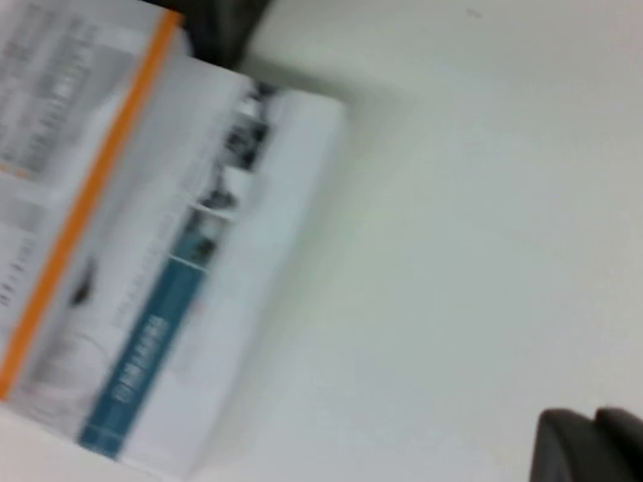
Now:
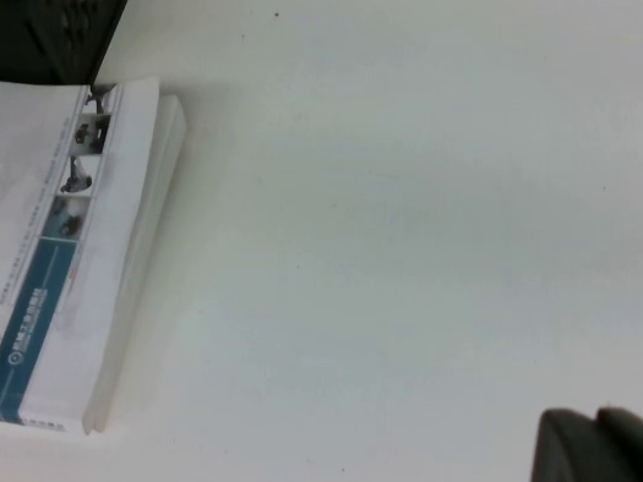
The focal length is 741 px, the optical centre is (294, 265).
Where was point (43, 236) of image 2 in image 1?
[170, 254]
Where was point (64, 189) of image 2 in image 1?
[202, 202]
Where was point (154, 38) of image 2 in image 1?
[323, 10]
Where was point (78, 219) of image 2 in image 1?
[213, 244]
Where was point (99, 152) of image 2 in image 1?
[250, 168]
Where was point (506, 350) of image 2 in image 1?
out of view
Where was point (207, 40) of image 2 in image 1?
[383, 30]
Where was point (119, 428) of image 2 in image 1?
[211, 479]
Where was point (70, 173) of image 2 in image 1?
[213, 184]
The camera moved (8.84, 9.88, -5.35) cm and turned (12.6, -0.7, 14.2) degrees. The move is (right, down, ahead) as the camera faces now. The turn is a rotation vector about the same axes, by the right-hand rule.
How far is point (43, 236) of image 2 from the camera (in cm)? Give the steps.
Same point in image 1: (170, 254)
Lens distortion: small
With the camera's turn undone = (170, 254) rotated by (-12.6, 0.7, -14.2) degrees = (198, 448)
Parallax in y = 448 - 236 = 212 px
Pixels from centre = 448 - 265 = 183 px
Depth = (focal length × move down - pixels from centre × move ahead) / parallax = (741 × 9.88 - 183 × (-5.35)) / 212 = (7321.08 - (-979.05)) / 212 = 8300.13 / 212 = 39.2 cm
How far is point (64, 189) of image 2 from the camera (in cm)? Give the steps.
Same point in image 1: (202, 202)
Lens distortion: small
With the camera's turn undone = (202, 202) rotated by (-12.6, 0.7, -14.2) degrees = (218, 388)
Parallax in y = 388 - 189 = 199 px
Pixels from centre = 388 - 265 = 123 px
Depth = (focal length × move down - pixels from centre × move ahead) / parallax = (741 × 9.88 - 123 × (-5.35)) / 199 = (7321.08 - (-658.05)) / 199 = 7979.13 / 199 = 40.1 cm
